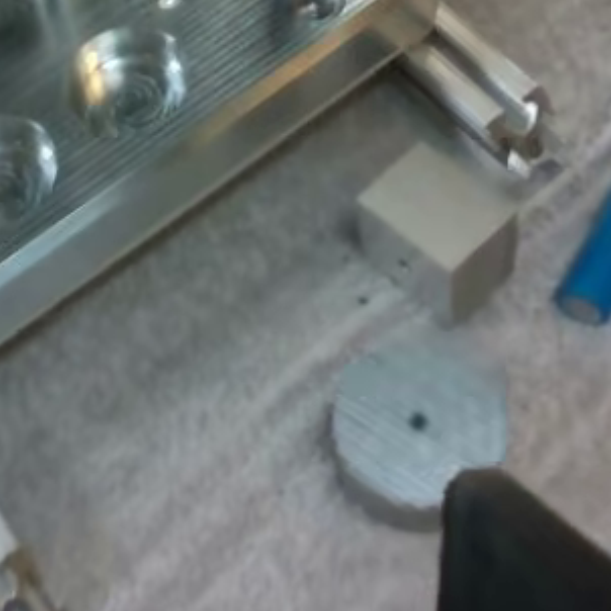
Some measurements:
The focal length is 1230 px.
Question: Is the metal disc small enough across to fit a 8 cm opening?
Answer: Yes

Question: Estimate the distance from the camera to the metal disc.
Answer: Approx. 36.0 cm

